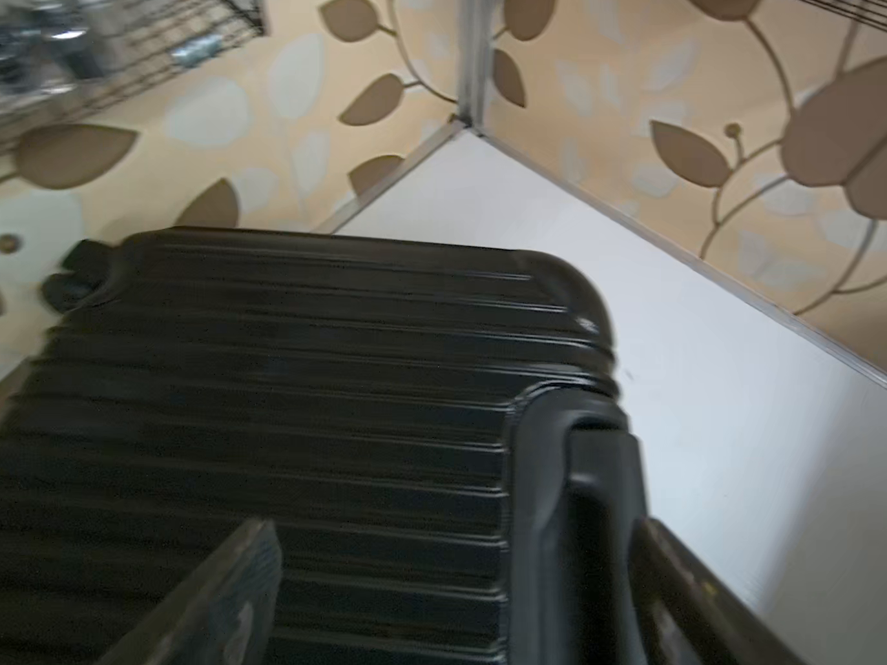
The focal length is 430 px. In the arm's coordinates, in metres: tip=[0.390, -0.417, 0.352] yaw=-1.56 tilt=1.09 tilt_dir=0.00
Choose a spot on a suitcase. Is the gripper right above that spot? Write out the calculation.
Suitcase: at (357, 389)
Going straight down, the gripper lands at: (446, 581)
Error right in the image ≈ -0.049 m
Error up in the image ≈ 0.086 m
Image right, in the arm's axes = (cos(yaw), sin(yaw)) = (cos(-1.56), sin(-1.56)) = (0.011, -1.000)
Image up, in the arm's axes = (-sin(yaw), cos(yaw)) = (1.000, 0.011)
Move = error right × image right + error up × image up = -0.049 × (0.011, -1.000) + 0.086 × (1.000, 0.011) = (0.085, 0.050) m
Target = tip + move = (0.390, -0.417) + (0.085, 0.050) = (0.475, -0.367) m
Length of the move = √(0.085² + 0.050²) = 0.099 m
Lined up (within 0.02 m)? 0.099 ≥ 0.02, so no
